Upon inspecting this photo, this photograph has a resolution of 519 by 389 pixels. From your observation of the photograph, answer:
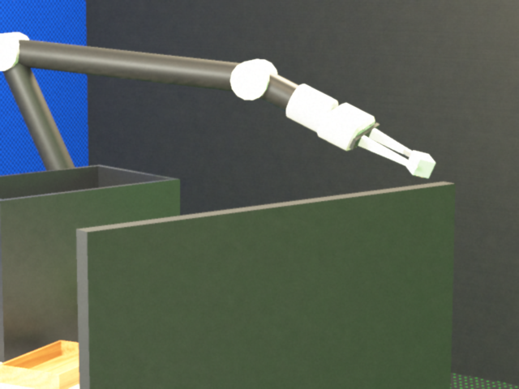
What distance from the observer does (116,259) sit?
1446 millimetres

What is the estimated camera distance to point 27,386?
180.6cm

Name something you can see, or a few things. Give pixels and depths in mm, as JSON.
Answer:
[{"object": "cube", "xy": [422, 164], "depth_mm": 2110}]

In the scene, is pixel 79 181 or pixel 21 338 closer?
pixel 21 338

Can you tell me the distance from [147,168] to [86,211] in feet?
13.067

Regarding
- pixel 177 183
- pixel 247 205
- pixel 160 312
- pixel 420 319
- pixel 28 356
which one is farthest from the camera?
pixel 247 205

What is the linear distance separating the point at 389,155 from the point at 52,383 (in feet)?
2.056

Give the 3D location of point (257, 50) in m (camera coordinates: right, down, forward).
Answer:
(-0.008, -0.555, 5.542)

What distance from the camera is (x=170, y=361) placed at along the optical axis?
1505mm

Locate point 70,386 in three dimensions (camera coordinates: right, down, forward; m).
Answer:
(-0.238, 0.242, 1.806)

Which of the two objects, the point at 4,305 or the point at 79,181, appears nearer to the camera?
the point at 4,305

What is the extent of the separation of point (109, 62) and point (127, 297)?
0.827 meters

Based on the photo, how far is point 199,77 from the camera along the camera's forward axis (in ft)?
7.184

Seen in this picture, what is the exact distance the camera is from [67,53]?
2239mm

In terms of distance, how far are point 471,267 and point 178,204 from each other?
3.155 metres

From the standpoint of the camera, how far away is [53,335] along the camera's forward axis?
6.442 feet

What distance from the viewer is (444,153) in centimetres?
511.0

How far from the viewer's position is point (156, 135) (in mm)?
5900
